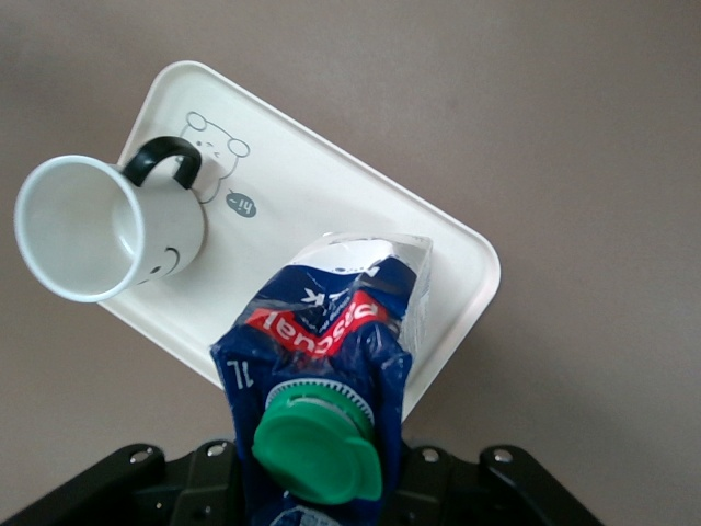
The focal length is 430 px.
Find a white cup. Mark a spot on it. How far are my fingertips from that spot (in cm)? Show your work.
Where the fingertips would meet: pixel (325, 419), depth ≈ 16.4 cm
White cup: pixel (99, 235), depth ≈ 33.5 cm
Forward = object depth − fingertip depth = 33.5 − 16.4 = 17.1 cm
Right of the fingertips ≈ -19.2 cm
Down from the fingertips ≈ -8.3 cm
Straight-line distance = √(forward² + right² + down²) = √(17.1² + (-19.2)² + (-8.3)²) = 27.0 cm
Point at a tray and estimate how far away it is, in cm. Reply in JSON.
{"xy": [276, 186], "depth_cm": 33.4}
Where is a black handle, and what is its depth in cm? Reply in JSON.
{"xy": [159, 148], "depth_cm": 27.3}
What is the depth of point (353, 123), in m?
0.318
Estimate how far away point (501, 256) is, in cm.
31.4
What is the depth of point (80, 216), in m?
0.317
